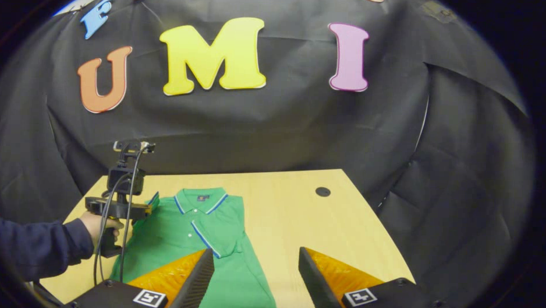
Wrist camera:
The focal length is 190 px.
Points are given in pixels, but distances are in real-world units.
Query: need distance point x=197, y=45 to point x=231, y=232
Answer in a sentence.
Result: In the real scene, point x=197, y=45 and point x=231, y=232 are separated by 67.0 cm, point to point.
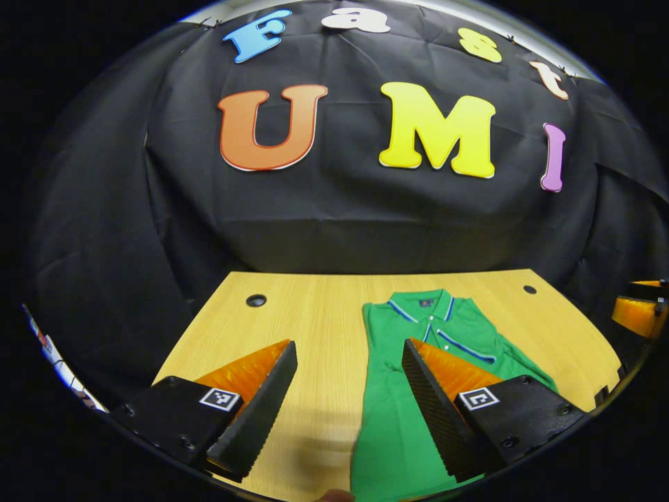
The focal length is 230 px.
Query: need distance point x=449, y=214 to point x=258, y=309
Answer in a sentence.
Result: In the real scene, point x=449, y=214 and point x=258, y=309 are separated by 58.6 cm, point to point.
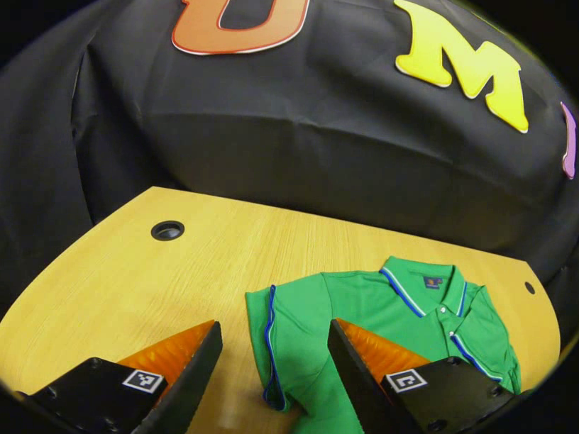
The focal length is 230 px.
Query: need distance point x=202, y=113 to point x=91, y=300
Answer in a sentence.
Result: In the real scene, point x=202, y=113 and point x=91, y=300 are separated by 37.8 cm, point to point.
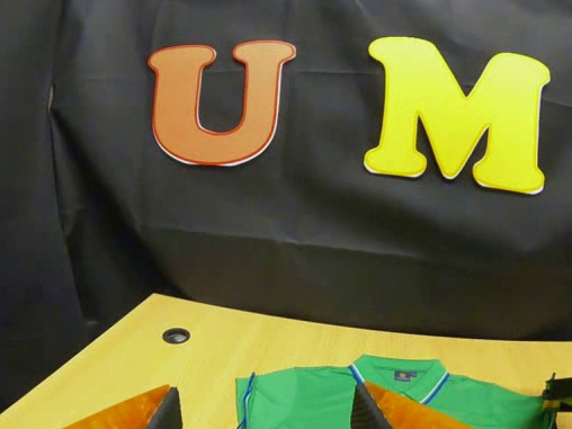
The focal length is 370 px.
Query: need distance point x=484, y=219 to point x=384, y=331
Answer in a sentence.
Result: In the real scene, point x=484, y=219 and point x=384, y=331 are separated by 32.3 cm, point to point.
